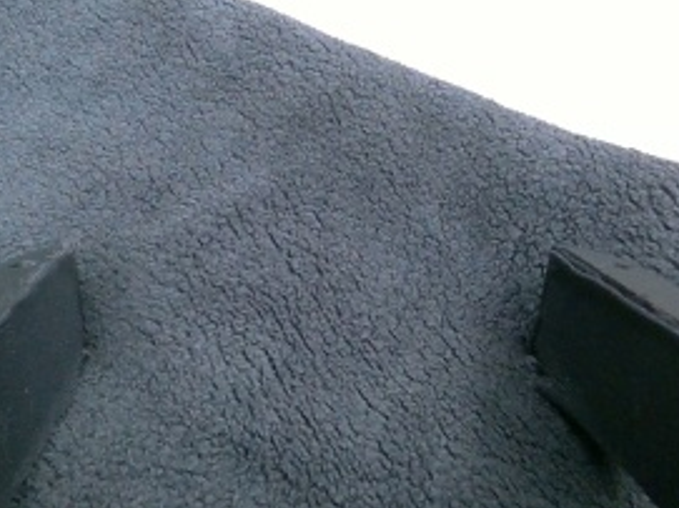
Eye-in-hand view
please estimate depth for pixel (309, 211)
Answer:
10 cm
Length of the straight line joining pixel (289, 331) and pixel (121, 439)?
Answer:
3 cm
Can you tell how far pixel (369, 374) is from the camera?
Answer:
9 cm
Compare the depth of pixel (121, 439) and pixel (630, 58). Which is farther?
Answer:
pixel (630, 58)
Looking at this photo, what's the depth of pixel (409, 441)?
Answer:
9 cm
